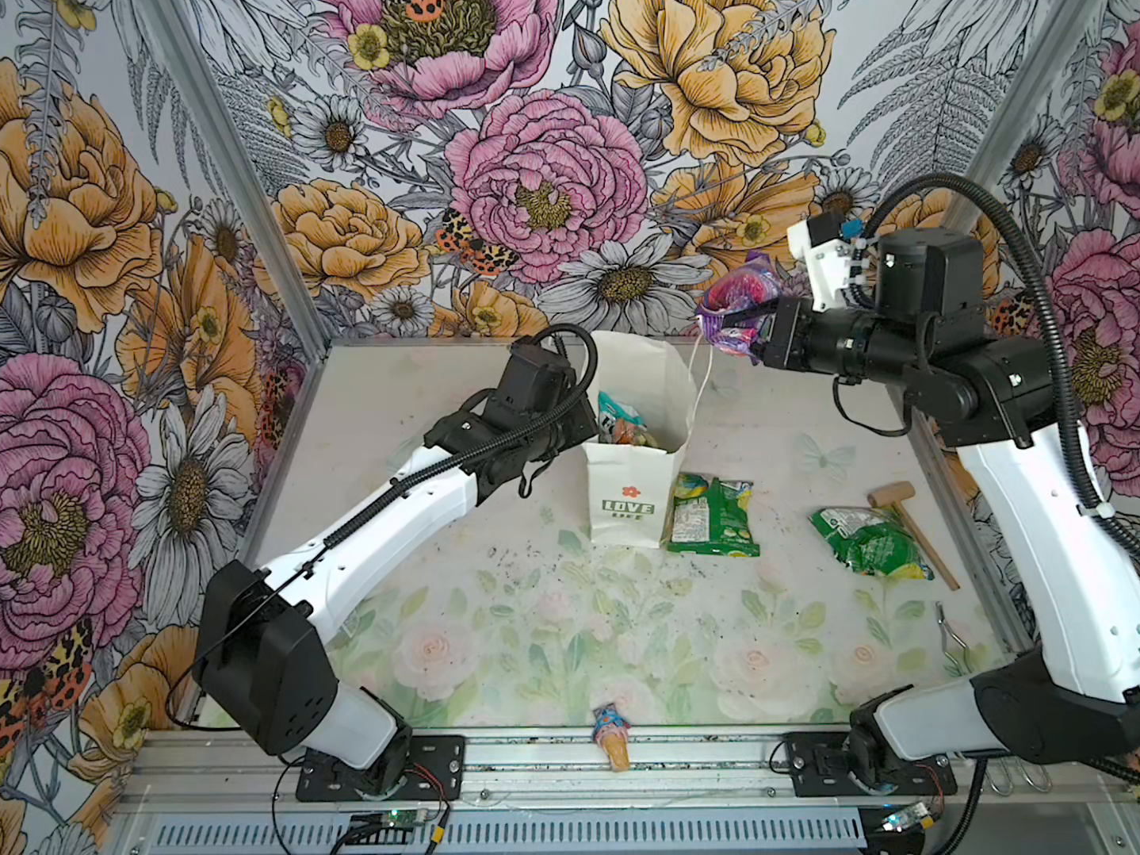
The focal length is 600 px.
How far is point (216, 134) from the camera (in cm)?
90.4
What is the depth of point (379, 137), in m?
0.947
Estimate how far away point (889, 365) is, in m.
0.491
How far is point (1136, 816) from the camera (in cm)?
72.9
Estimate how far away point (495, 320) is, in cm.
123.9
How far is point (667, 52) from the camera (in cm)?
86.3
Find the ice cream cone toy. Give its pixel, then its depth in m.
(611, 729), 0.757 m
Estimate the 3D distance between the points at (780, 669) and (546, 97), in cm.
89.5
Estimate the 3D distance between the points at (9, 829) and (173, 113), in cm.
85.6
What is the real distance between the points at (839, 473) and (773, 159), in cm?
54.0
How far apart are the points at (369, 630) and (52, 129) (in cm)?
71.0
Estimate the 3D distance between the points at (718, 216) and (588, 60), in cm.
34.3
